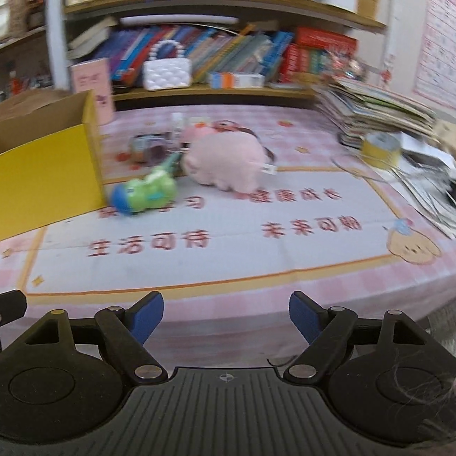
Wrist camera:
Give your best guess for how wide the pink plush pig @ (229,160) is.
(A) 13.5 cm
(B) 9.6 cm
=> B
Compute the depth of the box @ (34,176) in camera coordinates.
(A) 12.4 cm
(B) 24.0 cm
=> B
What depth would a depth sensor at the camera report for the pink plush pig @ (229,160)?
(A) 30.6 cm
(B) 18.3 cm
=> A
